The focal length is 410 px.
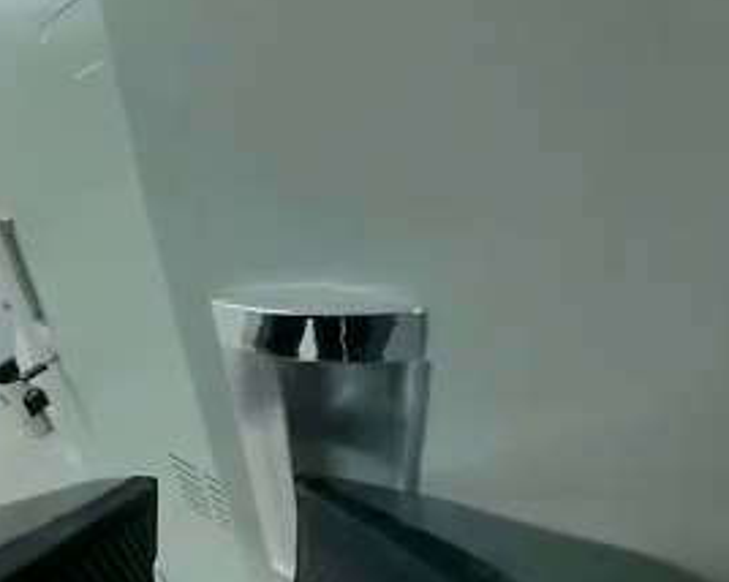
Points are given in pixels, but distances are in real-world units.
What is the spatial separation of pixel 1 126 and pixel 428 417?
0.931 ft

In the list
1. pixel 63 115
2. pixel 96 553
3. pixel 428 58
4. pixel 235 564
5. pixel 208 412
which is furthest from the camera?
pixel 235 564

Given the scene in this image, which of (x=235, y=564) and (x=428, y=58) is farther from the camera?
(x=235, y=564)

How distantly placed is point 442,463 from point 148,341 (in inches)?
6.08

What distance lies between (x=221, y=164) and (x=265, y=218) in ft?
0.080

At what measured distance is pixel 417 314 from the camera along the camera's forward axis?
0.419 feet

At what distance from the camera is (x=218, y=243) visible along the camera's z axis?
0.146 m

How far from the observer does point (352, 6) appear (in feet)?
0.307

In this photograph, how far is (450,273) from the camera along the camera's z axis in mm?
118

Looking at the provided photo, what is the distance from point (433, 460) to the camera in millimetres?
153

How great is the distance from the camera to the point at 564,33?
8.2 centimetres

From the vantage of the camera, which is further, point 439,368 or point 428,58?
point 439,368

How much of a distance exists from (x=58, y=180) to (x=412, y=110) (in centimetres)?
18.8

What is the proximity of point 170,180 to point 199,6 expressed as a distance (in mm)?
65

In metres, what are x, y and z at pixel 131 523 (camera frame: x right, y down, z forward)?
(-0.048, 0.053, 0.074)

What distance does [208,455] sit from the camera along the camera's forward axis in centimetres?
22.2

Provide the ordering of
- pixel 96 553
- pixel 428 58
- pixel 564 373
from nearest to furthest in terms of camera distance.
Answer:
pixel 96 553, pixel 428 58, pixel 564 373

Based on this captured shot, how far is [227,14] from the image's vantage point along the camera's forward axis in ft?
0.341

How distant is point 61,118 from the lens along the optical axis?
15.1 cm

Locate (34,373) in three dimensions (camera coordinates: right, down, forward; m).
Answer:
(-0.270, 0.075, 0.266)

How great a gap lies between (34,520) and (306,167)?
112 millimetres

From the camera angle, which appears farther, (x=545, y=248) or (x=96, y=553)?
(x=545, y=248)

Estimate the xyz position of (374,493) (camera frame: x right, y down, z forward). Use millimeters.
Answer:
(4, 48, 96)
